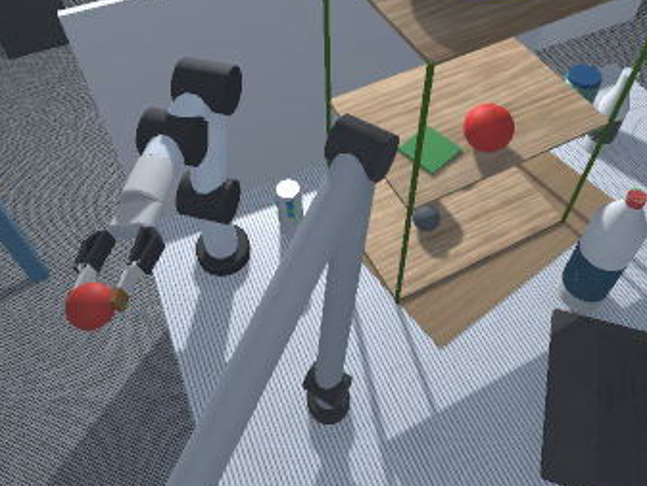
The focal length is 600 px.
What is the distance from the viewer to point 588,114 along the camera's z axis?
41.43 inches

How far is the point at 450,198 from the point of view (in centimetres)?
133.0

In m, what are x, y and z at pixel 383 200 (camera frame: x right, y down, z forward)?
(0.130, -0.097, 1.331)

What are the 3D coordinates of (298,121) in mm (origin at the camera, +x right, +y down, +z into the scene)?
(-74, -351, 1701)

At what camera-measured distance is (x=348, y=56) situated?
1575 mm

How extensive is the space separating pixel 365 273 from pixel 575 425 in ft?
1.485

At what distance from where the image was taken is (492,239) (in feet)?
4.170

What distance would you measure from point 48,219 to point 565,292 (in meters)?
2.081

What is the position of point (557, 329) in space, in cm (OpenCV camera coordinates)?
(43.6, 15.6, 115.8)

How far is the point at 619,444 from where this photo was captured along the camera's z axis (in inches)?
41.24

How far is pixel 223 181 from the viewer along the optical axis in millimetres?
1078

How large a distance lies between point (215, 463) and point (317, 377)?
41.9 centimetres

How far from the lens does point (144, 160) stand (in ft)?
2.980

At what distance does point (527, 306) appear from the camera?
3.930ft

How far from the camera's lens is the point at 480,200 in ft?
4.348
